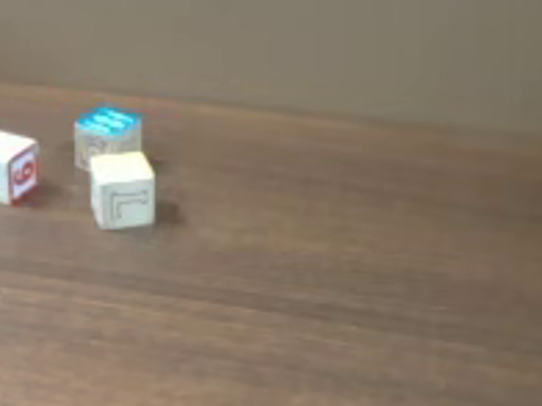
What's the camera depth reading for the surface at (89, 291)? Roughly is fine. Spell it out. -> Forty-four centimetres.
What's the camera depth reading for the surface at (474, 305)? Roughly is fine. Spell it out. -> Forty-five centimetres.
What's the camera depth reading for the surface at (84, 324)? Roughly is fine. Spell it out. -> Forty-two centimetres.
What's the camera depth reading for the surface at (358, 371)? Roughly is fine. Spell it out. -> Forty centimetres.
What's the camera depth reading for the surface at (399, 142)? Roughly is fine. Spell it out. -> Sixty centimetres.
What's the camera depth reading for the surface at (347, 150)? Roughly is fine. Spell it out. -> Fifty-nine centimetres.
